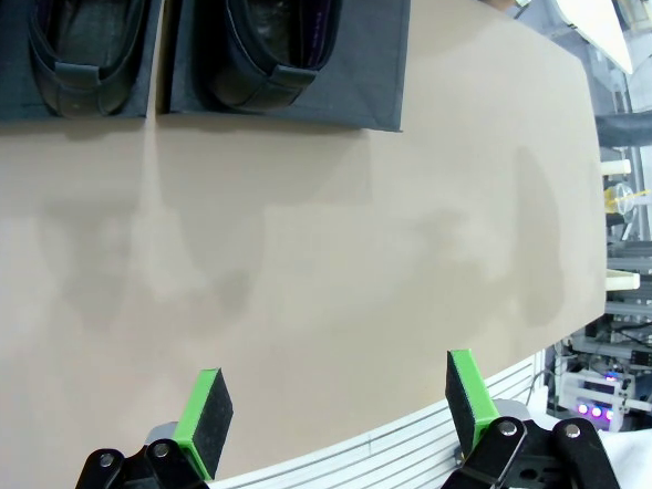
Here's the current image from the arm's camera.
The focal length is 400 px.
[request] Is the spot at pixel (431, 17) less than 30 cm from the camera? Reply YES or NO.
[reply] NO
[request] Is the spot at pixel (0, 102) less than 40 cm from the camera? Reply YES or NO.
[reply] YES
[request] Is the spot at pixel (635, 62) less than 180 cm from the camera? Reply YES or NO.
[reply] NO
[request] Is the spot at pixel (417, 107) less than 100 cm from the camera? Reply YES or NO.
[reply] YES
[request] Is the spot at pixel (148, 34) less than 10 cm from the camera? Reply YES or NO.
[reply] NO
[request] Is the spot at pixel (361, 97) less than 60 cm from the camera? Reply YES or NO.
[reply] YES
